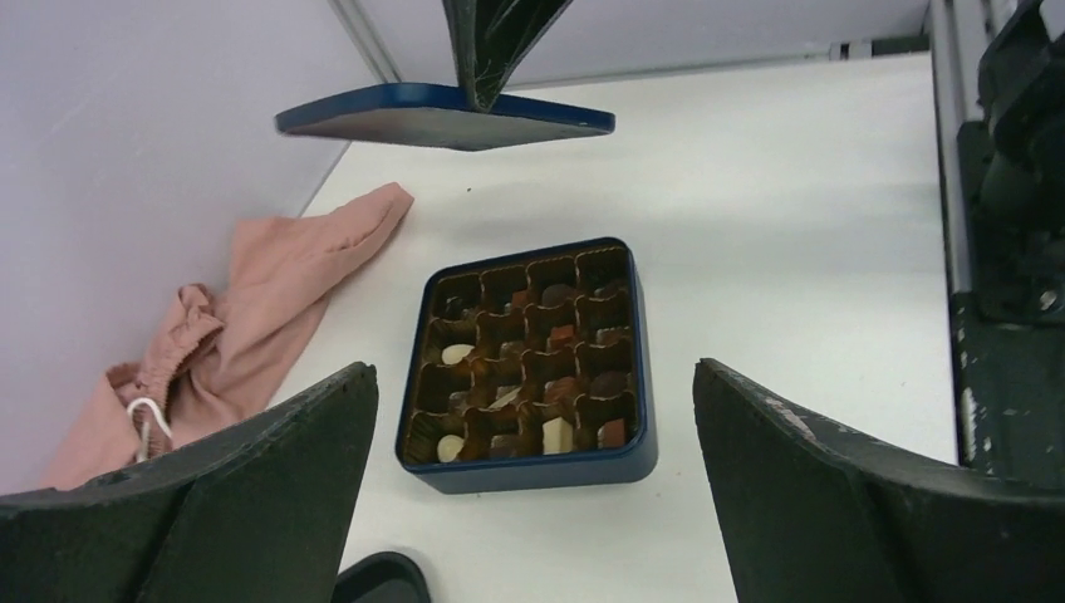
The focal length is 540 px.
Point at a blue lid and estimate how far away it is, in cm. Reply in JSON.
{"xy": [397, 113], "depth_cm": 29.6}
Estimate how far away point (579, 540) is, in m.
0.372
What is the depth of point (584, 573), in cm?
35.9
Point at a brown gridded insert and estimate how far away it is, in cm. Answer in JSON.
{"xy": [549, 364], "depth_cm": 42.3}
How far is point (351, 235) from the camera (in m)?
0.576
